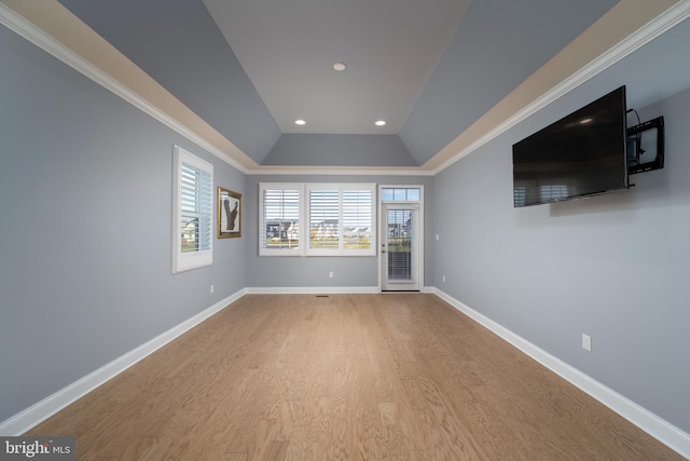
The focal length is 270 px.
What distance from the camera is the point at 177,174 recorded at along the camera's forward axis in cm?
331

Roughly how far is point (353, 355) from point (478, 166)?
123 inches

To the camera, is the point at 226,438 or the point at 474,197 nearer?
the point at 226,438

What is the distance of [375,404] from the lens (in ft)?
6.75

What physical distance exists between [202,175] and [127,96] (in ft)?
4.77

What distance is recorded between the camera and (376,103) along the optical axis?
3805mm

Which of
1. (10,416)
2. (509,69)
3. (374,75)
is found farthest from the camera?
(374,75)

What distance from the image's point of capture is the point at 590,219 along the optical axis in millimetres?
2207

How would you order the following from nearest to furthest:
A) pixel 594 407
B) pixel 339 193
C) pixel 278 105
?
pixel 594 407 < pixel 278 105 < pixel 339 193

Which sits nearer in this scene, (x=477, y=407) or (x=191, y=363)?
(x=477, y=407)

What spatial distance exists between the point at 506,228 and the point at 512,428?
2.18 metres

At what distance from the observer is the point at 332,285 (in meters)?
5.77

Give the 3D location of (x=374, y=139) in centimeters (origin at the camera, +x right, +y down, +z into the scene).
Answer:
(55, -167, 502)

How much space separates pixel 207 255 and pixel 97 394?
83.3 inches

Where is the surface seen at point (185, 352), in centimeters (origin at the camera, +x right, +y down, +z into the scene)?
(-171, 131, 293)

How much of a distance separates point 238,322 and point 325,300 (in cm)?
169

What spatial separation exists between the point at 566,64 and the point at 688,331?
6.61ft

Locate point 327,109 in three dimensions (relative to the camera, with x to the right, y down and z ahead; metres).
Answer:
(-0.26, -1.76, 3.98)

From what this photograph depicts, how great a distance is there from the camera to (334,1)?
7.08 feet

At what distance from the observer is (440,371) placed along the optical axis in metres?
2.54

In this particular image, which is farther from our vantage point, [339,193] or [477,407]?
[339,193]

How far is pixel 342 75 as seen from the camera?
10.3 feet

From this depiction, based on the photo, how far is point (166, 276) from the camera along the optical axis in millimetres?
3141
